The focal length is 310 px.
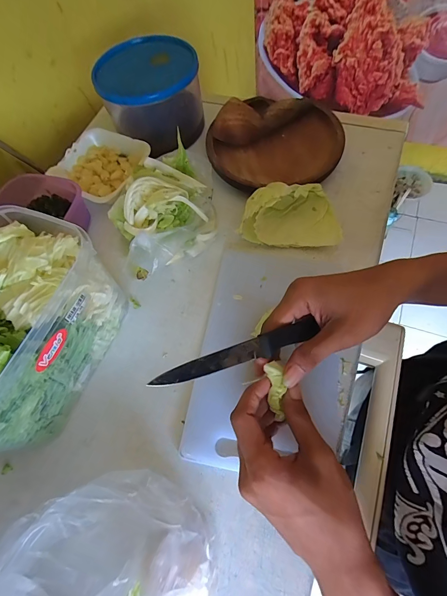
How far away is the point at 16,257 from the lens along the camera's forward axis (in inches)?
10.95

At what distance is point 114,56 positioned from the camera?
0.439 meters

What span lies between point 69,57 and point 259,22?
3.339 ft

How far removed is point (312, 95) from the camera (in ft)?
4.668

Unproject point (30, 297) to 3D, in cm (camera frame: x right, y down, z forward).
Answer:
(-16.3, -0.1, 26.4)

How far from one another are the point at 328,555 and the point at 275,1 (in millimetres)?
1556

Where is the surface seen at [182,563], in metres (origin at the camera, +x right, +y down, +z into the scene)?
(-0.030, 0.196, 0.230)

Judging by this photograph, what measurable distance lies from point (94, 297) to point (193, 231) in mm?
138

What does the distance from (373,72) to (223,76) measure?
2.085 ft

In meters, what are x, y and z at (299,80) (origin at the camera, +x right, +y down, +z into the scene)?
(0.333, -0.958, 1.370)

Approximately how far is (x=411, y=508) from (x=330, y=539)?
5.54 inches

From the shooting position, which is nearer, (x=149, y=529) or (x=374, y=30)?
(x=149, y=529)

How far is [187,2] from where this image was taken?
0.915 metres

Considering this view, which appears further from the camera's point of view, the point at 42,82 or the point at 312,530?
the point at 42,82

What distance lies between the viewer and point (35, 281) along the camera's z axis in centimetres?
26.8

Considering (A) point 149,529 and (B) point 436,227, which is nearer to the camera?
(A) point 149,529

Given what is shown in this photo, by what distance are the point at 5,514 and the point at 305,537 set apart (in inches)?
11.16

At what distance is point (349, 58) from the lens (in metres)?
1.235

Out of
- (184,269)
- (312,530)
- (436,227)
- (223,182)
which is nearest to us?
(312,530)

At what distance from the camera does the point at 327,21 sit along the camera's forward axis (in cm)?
113.8

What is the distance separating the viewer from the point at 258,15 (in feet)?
3.880

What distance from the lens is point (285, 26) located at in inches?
47.19

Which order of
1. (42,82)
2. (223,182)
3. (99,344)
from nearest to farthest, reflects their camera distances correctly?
(99,344)
(223,182)
(42,82)
